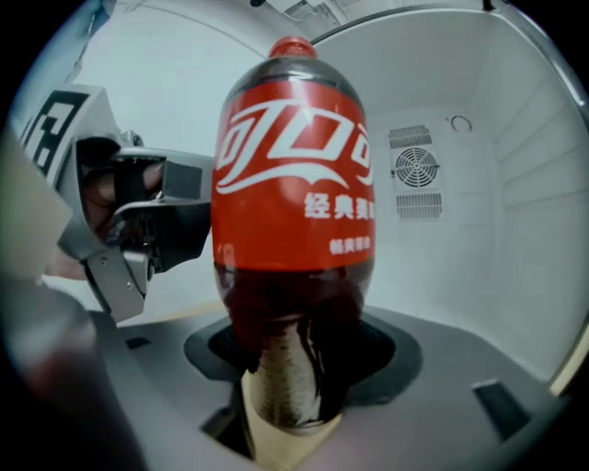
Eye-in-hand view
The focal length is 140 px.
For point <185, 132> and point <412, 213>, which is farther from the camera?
Point <185, 132>

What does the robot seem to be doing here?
It seems to be handling or reaching for a bottle of cola.

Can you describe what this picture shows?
A fisheye view shows a dark cola bottle with a red label and white Chinese lettering standing in front of the camera, with a grey mechanical gripper to the left and a pale wall with a round vent behind.

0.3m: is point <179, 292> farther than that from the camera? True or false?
True

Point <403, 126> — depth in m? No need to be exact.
Roughly 0.20m

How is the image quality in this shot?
The image is somewhat soft, with strong fisheye distortion and dark corners.

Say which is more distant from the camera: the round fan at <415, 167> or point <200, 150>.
Point <200, 150>

